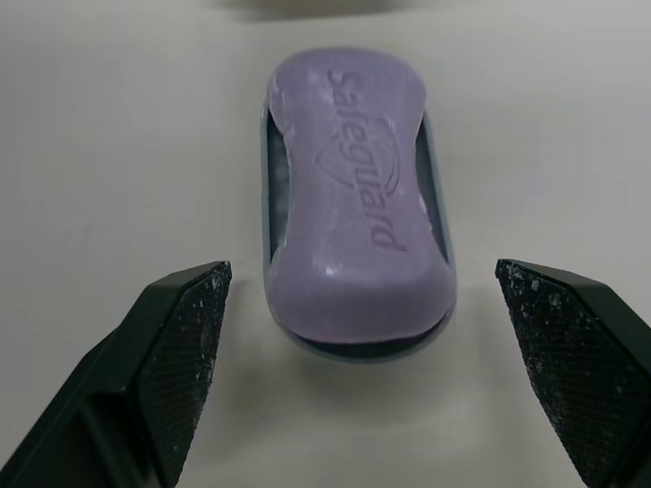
- Could you tell me the width of the soap bar? (Unit: cm) Tell me briefly.
- Around 5.8 centimetres, I'd say.
- Check the length of the soap bar. (Unit: cm) Tell me briefly.
- 9.1 centimetres, roughly.
